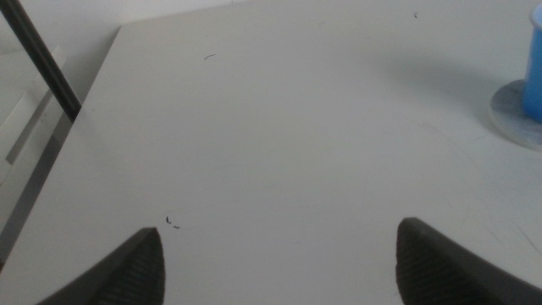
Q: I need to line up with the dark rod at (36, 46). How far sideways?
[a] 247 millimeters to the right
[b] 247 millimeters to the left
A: [b] 247 millimeters to the left
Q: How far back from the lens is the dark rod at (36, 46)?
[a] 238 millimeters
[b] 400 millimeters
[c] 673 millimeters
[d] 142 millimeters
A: [b] 400 millimeters
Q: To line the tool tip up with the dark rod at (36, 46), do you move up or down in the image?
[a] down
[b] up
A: [b] up
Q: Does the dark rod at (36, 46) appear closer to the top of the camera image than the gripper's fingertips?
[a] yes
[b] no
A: [a] yes
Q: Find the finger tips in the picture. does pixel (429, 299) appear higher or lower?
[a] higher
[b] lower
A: [b] lower
